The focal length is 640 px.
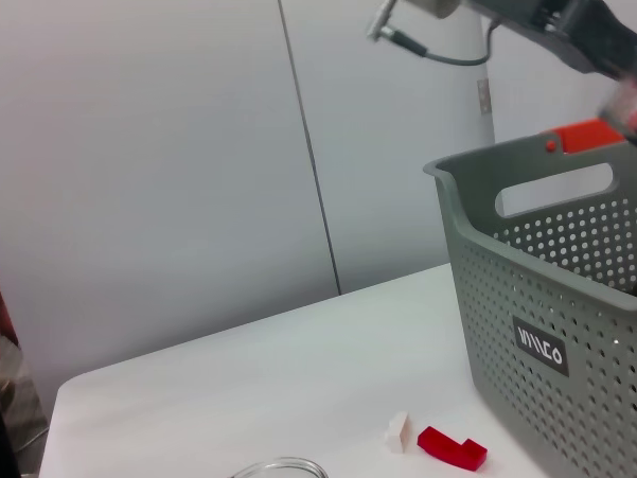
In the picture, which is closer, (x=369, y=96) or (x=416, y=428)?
(x=416, y=428)

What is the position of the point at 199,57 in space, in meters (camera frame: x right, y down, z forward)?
(-0.146, -0.224, 0.800)

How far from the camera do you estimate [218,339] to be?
812 millimetres

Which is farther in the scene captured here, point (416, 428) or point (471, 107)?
point (471, 107)

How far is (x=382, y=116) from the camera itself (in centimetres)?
86.0

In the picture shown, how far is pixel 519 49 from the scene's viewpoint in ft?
2.607

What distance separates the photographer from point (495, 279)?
0.426 metres

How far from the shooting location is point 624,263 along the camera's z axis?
57.9cm

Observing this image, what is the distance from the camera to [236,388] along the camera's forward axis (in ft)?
2.198

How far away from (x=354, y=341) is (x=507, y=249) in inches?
13.57

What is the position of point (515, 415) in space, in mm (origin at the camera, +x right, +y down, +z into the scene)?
(140, 126, 455)

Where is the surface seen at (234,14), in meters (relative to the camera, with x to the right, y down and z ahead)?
(-0.103, -0.276, 0.798)

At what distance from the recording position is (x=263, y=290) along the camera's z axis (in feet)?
2.894

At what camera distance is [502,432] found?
1.609ft

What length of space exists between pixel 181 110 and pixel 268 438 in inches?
17.08

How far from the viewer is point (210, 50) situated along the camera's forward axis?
0.801 m

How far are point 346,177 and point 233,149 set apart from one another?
0.155m

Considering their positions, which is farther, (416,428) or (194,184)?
(194,184)

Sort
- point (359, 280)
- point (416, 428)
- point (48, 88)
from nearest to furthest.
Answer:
point (416, 428) < point (48, 88) < point (359, 280)

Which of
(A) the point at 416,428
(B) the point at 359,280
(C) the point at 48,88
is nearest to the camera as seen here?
(A) the point at 416,428

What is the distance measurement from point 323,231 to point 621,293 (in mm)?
605

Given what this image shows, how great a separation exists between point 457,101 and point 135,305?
1.665ft

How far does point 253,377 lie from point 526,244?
1.030 feet
